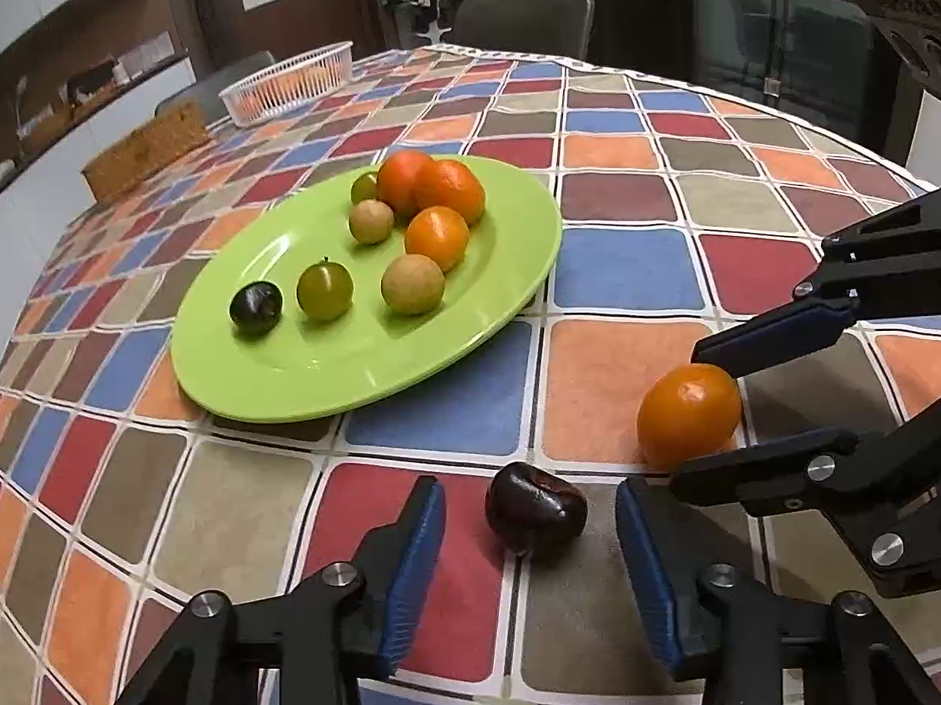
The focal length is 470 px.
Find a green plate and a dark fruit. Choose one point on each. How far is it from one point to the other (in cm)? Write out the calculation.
Green plate: pixel (306, 369), depth ≈ 17.7 cm
Dark fruit: pixel (533, 509), depth ≈ 12.2 cm
Offset across the image ≈ 10.1 cm
Depth offset = 17.7 - 12.2 = 5.5 cm
Total distance = √(offset across the image² + depth offset²) = √(10.1² + 5.5²) = 11.5 cm
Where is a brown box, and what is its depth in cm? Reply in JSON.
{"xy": [172, 134], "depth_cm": 56.4}
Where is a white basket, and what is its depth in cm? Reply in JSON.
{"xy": [281, 87], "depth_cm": 58.6}
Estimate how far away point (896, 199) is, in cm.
26.9
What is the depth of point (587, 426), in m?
0.163
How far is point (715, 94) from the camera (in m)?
0.411
